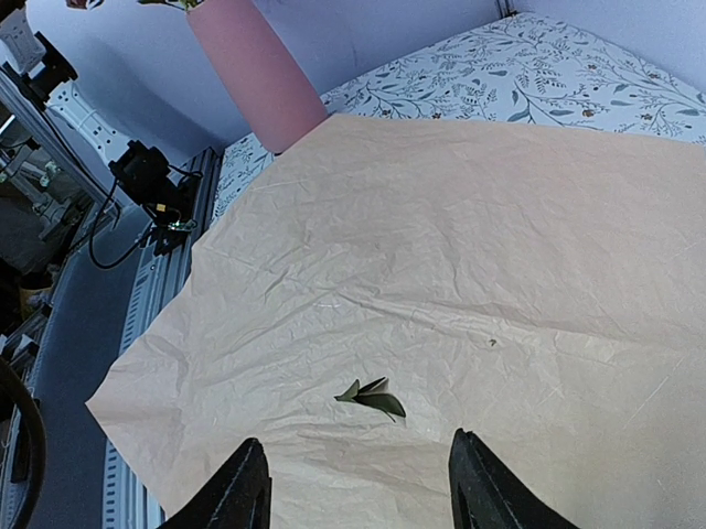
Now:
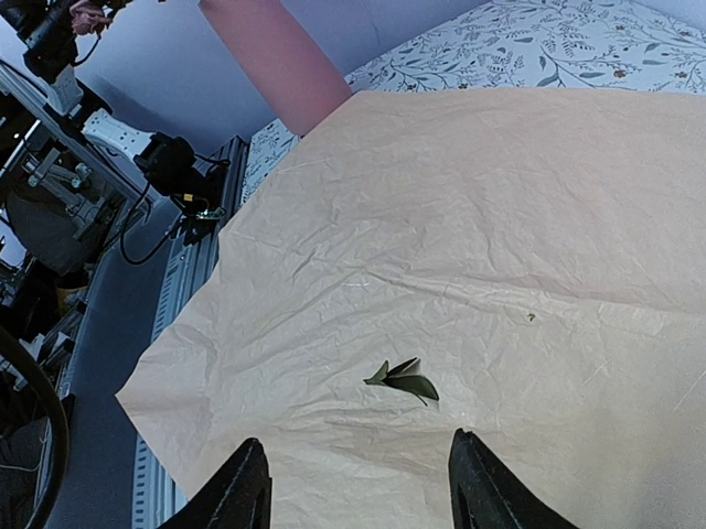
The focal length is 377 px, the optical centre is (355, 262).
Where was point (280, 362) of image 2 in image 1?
[252, 376]
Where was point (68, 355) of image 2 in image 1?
[32, 358]
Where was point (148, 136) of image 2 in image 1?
[125, 140]
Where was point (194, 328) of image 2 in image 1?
[165, 340]
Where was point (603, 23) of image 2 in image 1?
[576, 61]
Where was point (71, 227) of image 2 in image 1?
[36, 226]
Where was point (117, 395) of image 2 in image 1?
[87, 402]
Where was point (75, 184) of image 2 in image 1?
[43, 183]
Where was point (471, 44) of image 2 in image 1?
[447, 73]
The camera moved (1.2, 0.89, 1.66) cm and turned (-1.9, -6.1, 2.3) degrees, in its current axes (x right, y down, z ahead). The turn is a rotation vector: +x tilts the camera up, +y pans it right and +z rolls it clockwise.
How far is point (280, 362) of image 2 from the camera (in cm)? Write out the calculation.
Match in image 1: (252, 376)
Lens distortion: too large to triangulate
Depth ≈ 32.7 cm
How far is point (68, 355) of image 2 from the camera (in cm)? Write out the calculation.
Match in image 1: (32, 358)
Lens distortion: too large to triangulate
Depth ≈ 65.8 cm
